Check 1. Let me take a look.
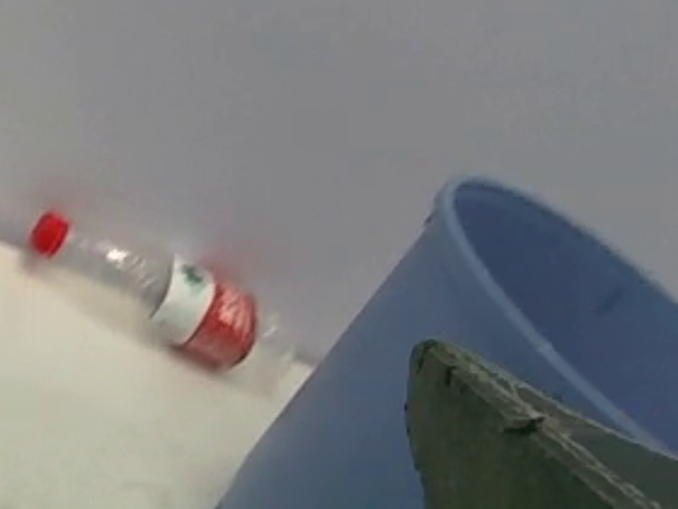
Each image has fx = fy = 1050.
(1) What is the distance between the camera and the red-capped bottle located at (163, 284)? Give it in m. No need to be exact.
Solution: 0.79 m
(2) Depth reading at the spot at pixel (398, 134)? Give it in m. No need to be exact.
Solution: 0.81 m
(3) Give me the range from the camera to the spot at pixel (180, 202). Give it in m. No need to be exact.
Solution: 0.80 m
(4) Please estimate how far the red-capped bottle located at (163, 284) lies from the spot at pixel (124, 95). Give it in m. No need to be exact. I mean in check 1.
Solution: 0.15 m
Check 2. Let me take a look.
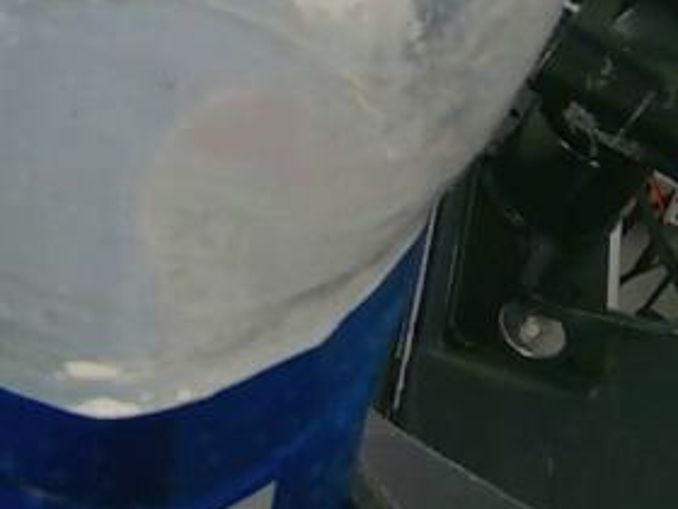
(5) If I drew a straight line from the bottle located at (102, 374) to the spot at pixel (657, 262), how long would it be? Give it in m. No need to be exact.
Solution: 0.52 m
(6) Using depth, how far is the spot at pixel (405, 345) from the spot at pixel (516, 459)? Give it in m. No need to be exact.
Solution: 0.06 m
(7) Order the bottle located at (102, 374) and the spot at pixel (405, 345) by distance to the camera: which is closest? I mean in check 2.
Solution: the bottle located at (102, 374)
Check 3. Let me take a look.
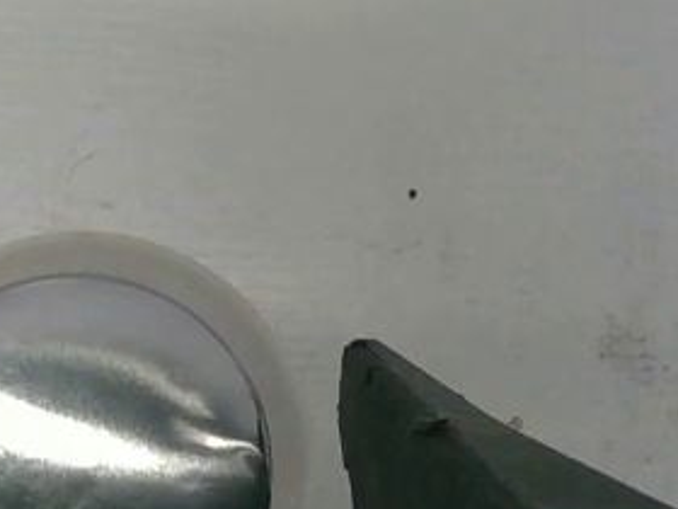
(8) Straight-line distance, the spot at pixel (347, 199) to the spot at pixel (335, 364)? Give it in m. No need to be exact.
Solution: 0.04 m
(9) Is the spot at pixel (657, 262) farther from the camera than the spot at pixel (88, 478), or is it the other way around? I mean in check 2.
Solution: the spot at pixel (657, 262)
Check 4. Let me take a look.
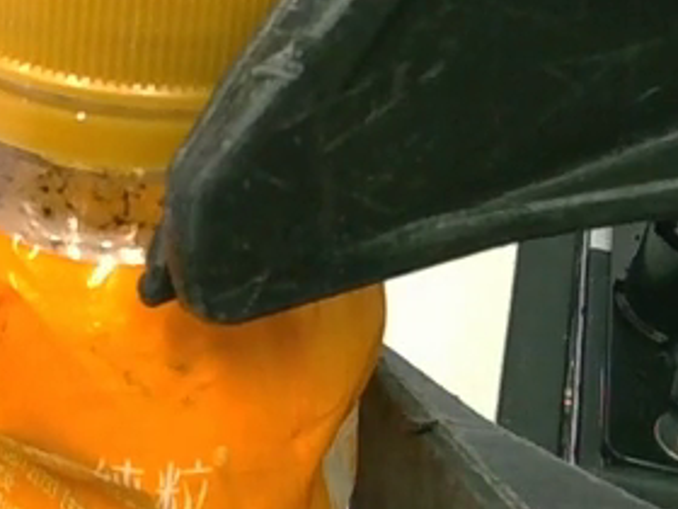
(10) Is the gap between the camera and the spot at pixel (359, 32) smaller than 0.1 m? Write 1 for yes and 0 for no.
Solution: 1
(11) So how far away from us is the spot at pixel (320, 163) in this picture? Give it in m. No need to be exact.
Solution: 0.08 m
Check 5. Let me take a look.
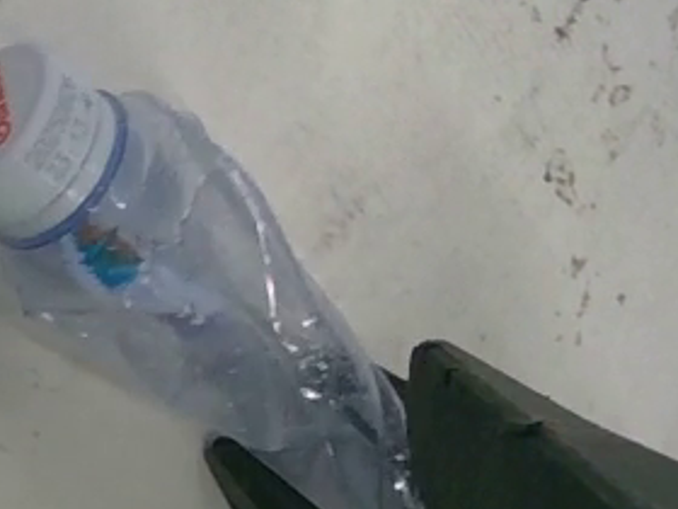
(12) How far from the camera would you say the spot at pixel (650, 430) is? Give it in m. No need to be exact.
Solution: 0.43 m
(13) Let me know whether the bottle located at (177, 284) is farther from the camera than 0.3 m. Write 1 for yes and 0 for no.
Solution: 0
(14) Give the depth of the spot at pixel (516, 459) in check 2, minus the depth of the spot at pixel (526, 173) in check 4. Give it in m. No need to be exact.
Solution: 0.36 m
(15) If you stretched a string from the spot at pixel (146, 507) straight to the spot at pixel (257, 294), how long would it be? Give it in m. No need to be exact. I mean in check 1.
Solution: 0.25 m
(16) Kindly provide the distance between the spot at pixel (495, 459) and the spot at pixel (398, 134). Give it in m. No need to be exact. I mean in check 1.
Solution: 0.71 m
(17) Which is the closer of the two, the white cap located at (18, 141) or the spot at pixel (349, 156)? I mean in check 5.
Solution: the white cap located at (18, 141)
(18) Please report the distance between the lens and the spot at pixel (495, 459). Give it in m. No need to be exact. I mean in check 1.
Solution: 0.12 m
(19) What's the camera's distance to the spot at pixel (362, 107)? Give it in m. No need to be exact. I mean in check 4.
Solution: 0.08 m
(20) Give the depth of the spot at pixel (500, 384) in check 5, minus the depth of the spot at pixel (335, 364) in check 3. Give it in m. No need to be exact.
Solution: -0.15 m
